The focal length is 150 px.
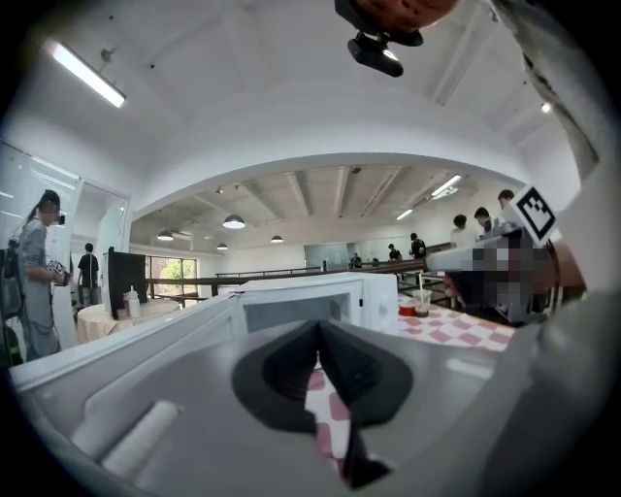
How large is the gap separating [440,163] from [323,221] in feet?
10.598

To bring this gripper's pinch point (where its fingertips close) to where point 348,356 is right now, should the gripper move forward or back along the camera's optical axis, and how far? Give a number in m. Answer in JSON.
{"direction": "back", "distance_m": 0.038}

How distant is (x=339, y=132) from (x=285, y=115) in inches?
26.34

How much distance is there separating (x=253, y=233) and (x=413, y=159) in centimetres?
415.0

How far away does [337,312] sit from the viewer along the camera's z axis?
478 millimetres

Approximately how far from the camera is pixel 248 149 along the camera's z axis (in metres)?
1.341

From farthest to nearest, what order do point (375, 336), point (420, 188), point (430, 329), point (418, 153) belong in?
1. point (420, 188)
2. point (418, 153)
3. point (430, 329)
4. point (375, 336)

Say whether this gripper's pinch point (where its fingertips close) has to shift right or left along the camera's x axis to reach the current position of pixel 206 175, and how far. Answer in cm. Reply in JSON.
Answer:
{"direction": "left", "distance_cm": 124.3}

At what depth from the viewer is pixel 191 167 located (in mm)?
1395

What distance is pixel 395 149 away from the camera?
1.236 m

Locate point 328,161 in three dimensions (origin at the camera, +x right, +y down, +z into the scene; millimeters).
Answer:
(158, -910, 1383)

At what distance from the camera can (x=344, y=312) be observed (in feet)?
1.370

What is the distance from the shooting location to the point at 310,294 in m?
0.356

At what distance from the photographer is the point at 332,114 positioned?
4.231 feet

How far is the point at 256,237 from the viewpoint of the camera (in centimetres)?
420.2

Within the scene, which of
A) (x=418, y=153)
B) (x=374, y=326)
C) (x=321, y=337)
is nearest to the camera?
(x=321, y=337)

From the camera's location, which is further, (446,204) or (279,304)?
(446,204)

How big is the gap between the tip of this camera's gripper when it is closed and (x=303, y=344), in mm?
30

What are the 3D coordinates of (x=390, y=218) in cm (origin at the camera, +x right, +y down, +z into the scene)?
(241.7, -95.6, 423.4)

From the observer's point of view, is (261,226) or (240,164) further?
(261,226)

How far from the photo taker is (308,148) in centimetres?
129.4

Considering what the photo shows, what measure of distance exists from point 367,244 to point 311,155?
3.388 meters

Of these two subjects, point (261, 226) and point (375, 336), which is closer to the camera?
point (375, 336)

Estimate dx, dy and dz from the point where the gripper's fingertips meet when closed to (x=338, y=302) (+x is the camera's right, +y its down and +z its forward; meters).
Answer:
(0.075, 0.123, 0.357)

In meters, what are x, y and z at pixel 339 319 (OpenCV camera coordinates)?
(0.087, 0.238, 0.463)

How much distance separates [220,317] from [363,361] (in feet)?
0.823

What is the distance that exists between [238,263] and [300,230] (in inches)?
83.06
